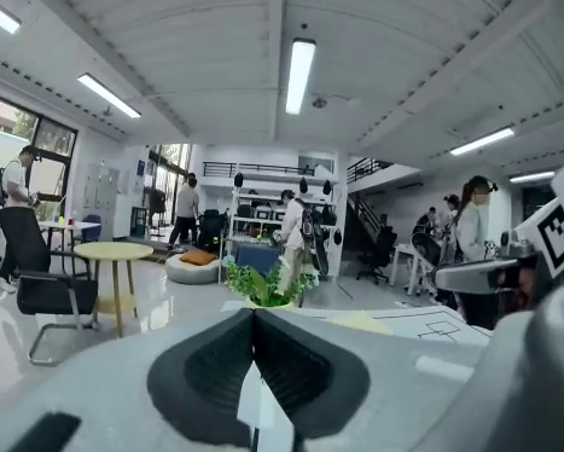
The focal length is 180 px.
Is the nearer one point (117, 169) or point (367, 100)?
point (367, 100)

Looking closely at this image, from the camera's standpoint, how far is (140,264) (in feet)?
8.868

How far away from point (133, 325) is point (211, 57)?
298.5 centimetres

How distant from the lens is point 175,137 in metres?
3.360

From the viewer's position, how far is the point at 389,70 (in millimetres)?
1647

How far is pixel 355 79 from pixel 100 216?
4.819 metres

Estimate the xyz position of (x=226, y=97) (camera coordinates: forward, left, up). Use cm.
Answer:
(237.7, 80.7, 201.4)

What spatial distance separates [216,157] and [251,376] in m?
5.752

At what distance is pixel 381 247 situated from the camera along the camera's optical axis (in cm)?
370.3

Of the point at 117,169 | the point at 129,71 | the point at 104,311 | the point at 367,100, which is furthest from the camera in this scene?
the point at 117,169

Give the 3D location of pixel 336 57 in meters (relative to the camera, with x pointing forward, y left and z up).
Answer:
(1.585, -0.682, 1.859)

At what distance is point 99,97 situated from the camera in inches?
67.59

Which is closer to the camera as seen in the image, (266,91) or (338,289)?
(266,91)

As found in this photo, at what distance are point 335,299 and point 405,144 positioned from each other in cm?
345.6

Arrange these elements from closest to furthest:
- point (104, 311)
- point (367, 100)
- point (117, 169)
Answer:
1. point (104, 311)
2. point (367, 100)
3. point (117, 169)

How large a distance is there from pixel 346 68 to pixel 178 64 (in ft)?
6.770

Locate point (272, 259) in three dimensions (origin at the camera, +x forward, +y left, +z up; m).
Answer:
(2.389, 0.122, -0.439)

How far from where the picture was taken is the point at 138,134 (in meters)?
3.295

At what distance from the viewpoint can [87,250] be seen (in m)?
0.824

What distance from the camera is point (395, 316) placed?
51.4 cm

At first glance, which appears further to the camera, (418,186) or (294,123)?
(418,186)

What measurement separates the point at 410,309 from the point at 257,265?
6.459ft

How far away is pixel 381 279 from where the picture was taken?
12.070ft
